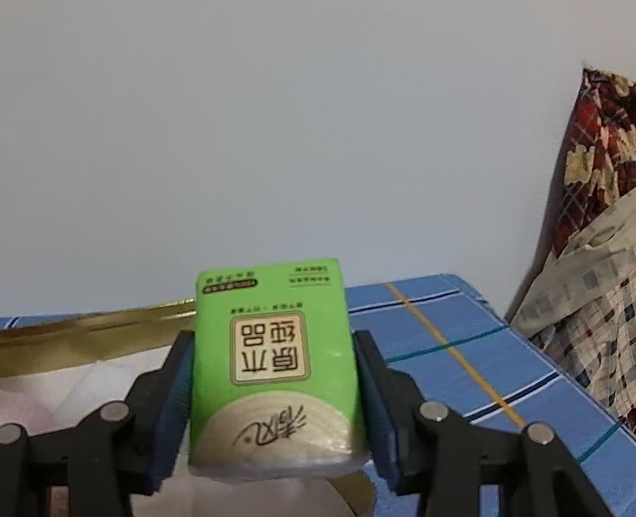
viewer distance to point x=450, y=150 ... 36.9 cm
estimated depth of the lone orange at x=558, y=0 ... lone orange not visible
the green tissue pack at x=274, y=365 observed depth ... 9.9 cm
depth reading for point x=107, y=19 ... 20.8 cm
